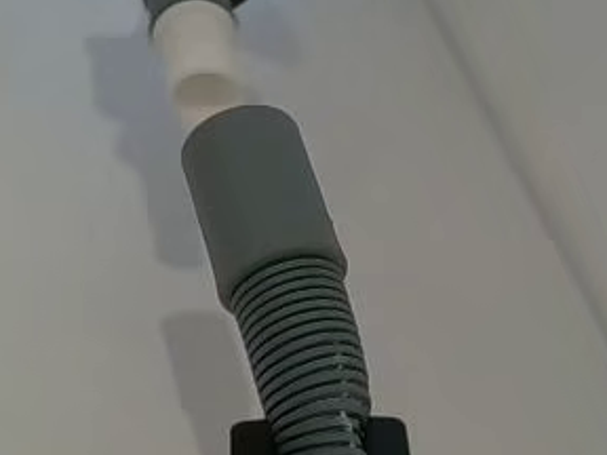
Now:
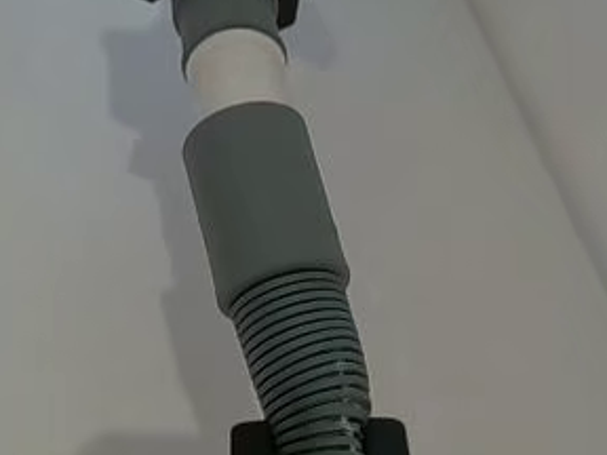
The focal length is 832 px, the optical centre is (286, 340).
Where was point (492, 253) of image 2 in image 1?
[451, 230]
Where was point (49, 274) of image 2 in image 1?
[44, 248]
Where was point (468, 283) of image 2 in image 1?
[429, 255]
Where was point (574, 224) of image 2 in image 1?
[530, 204]
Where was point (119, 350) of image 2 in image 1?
[108, 312]
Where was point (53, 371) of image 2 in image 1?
[50, 330]
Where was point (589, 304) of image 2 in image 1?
[543, 274]
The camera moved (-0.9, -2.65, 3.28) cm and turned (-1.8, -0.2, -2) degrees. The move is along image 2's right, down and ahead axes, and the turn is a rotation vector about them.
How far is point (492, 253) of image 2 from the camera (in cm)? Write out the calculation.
In image 1: (451, 230)
Lens distortion: small
Corrected for the turn = (451, 230) rotated by (1.8, 0.2, 2) degrees = (459, 209)
Disparity in y = 209 - 253 = -44 px
Pixels from centre = 209 - 340 = -131 px
Depth = (focal length × move down - pixels from centre × move ahead) / disparity = (832 × (-2.65) - (-131) × 3.28) / (-44) = (-2204.8 - (-429.68)) / (-44) = -1775.12 / (-44) = 40.3 cm
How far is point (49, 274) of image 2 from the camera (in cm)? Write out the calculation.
In image 1: (44, 248)
Lens distortion: small
Corrected for the turn = (44, 248) rotated by (1.8, 0.2, 2) degrees = (50, 213)
Disparity in y = 213 - 274 = -61 px
Pixels from centre = 213 - 340 = -127 px
Depth = (focal length × move down - pixels from centre × move ahead) / disparity = (832 × (-2.65) - (-127) × 3.28) / (-61) = (-2204.8 - (-416.56)) / (-61) = -1788.24 / (-61) = 29.3 cm
